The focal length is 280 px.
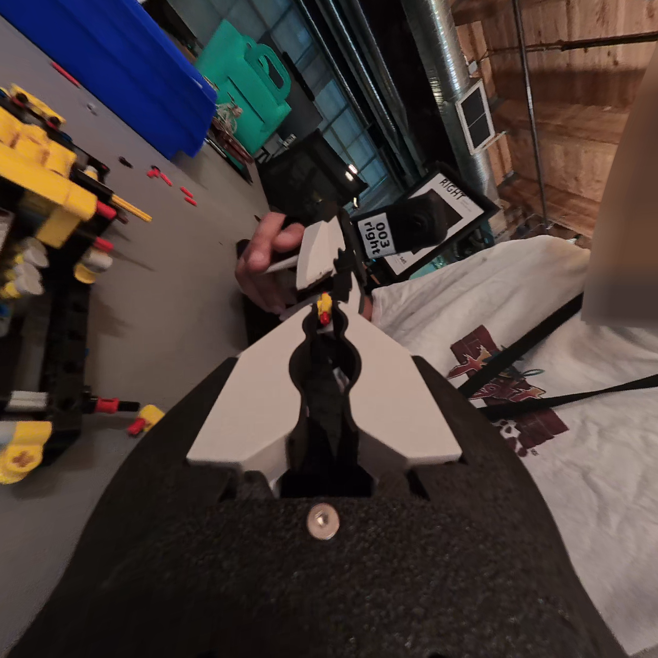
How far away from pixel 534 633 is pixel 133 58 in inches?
20.45

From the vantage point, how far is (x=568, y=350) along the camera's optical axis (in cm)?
29.5

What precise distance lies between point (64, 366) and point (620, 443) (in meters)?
0.386

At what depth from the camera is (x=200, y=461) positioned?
0.063 m

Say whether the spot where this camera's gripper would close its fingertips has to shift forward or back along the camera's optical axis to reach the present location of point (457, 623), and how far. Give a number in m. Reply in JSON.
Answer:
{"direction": "back", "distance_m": 0.114}

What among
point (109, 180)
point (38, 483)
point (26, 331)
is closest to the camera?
point (38, 483)

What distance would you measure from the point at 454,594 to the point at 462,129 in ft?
14.867

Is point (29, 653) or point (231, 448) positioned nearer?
point (29, 653)

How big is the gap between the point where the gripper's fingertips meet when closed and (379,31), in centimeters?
575.4

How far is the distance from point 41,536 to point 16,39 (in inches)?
18.09

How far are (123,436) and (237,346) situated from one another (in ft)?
0.404

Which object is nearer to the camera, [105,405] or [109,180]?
[105,405]

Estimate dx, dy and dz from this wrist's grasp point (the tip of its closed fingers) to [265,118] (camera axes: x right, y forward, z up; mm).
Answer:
(-264, 986, 854)

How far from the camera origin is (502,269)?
0.378m

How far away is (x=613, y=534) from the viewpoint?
20.7cm

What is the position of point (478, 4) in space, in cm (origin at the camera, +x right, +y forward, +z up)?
(145.3, 268.8, 315.9)

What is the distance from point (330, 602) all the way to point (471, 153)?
4569mm

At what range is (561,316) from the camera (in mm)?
304

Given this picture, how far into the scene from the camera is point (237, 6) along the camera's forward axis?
4839 millimetres

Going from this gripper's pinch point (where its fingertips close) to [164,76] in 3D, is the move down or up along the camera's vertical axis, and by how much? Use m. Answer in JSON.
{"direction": "up", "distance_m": 0.291}

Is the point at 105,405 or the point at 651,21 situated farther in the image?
the point at 651,21

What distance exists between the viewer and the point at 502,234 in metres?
4.783

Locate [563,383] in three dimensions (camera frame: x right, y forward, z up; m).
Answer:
(0.238, 0.280, -0.055)

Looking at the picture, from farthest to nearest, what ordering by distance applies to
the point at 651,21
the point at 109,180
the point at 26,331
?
the point at 651,21 → the point at 109,180 → the point at 26,331

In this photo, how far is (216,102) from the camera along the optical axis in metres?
1.019

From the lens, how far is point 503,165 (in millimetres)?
4315

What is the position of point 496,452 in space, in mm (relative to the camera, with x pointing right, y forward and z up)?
(40, 65, -29)
